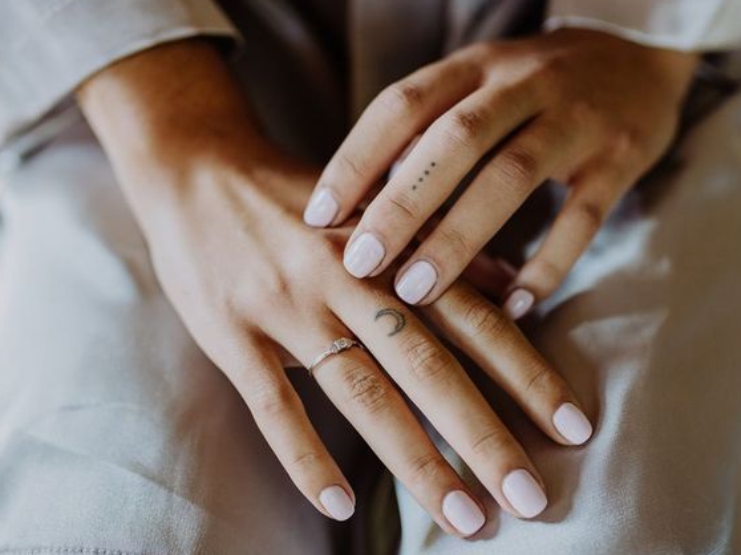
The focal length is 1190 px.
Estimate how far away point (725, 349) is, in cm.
42.1
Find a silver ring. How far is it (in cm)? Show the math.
Position in the image: (333, 351)
Endpoints: (308, 367), (356, 340)
Span in the image = √((356 − 308)² + (367 − 340)²) = 55 px
True span ≈ 1.8 cm
Depth = focal length × true span ÷ span in the image = 1190 × 1.8 ÷ 55 = 38.9 cm
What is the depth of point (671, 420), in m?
0.392
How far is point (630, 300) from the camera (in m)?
0.418
